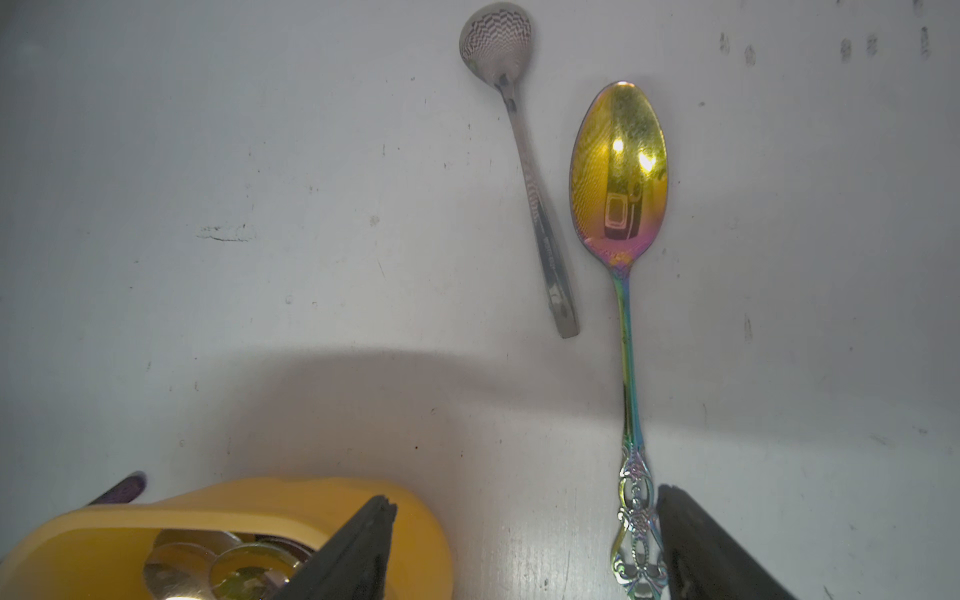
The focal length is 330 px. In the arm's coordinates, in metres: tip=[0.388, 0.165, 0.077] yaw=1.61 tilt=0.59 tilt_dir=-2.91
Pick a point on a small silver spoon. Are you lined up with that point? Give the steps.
Small silver spoon: at (529, 172)
Going straight down, the gripper lands at: (526, 443)
Gap right in the picture ≈ 0.002 m
Gap up in the picture ≈ 0.126 m
Picture right, in the arm's axes = (cos(yaw), sin(yaw)) = (cos(1.61), sin(1.61)) = (-0.039, 0.999)
Picture up, in the arm's axes = (-sin(yaw), cos(yaw)) = (-0.999, -0.039)
Move = gap right × picture right + gap up × picture up = 0.002 × (-0.039, 0.999) + 0.126 × (-0.999, -0.039) = (-0.126, -0.003) m
Goal = tip + move = (0.388, 0.165) + (-0.126, -0.003) = (0.262, 0.162) m
Distance to move = √((-0.126)² + (-0.003)²) = 0.126 m
Lined up (within 0.02 m)? 0.126 ≥ 0.02, so no
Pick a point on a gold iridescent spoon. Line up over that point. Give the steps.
Gold iridescent spoon: at (618, 167)
Going straight down, the gripper lands at: (526, 443)
Gap right in the picture ≈ 0.042 m
Gap up in the picture ≈ 0.115 m
Picture right, in the arm's axes = (cos(yaw), sin(yaw)) = (cos(1.61), sin(1.61)) = (-0.039, 0.999)
Picture up, in the arm's axes = (-sin(yaw), cos(yaw)) = (-0.999, -0.039)
Move = gap right × picture right + gap up × picture up = 0.042 × (-0.039, 0.999) + 0.115 × (-0.999, -0.039) = (-0.117, 0.037) m
Goal = tip + move = (0.388, 0.165) + (-0.117, 0.037) = (0.271, 0.202) m
Distance to move = √((-0.117)² + 0.037²) = 0.123 m
Lined up before the move (within 0.02 m)? 0.123 ≥ 0.02, so no
